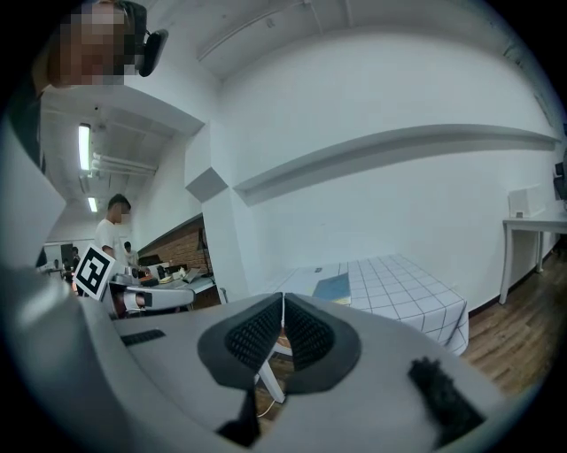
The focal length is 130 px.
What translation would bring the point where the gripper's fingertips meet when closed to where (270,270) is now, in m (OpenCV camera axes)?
(-0.114, 0.304, 0.948)

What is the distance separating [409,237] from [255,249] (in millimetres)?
1111

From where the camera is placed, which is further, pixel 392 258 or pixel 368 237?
pixel 368 237

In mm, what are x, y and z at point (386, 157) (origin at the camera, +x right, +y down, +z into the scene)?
(650, -448, 681)

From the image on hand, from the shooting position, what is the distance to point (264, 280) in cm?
108.0

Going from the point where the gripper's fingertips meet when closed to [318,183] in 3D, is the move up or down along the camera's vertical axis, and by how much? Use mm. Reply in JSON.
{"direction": "up", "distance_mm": 345}

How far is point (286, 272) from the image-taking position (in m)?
0.889

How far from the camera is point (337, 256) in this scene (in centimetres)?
85.0

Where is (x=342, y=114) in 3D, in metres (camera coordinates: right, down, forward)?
(0.351, -0.693, 0.646)

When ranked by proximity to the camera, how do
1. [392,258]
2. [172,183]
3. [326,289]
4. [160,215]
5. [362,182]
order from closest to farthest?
[326,289]
[392,258]
[362,182]
[172,183]
[160,215]

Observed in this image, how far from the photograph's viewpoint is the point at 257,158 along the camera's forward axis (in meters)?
0.879

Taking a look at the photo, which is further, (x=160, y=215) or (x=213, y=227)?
(x=160, y=215)

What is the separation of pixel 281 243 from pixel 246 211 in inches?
15.31

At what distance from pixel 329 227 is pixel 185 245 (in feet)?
5.950

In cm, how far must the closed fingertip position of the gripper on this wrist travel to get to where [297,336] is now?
4.1

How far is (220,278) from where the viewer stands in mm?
1034

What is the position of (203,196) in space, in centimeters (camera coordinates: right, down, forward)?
(-71.9, -26.0, 105.0)

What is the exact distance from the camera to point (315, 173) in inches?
34.32

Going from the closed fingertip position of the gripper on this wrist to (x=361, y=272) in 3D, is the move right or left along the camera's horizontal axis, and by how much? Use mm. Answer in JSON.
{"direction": "right", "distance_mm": 393}

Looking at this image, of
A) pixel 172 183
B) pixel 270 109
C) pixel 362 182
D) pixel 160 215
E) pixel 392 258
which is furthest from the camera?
pixel 160 215

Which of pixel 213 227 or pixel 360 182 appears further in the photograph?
pixel 213 227

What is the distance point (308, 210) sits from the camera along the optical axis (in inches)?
35.79

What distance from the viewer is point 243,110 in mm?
935

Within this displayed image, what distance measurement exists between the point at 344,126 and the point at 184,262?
228.9 cm

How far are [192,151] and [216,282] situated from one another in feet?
3.879

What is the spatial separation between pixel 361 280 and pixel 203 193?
126.5 centimetres

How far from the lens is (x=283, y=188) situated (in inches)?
38.14
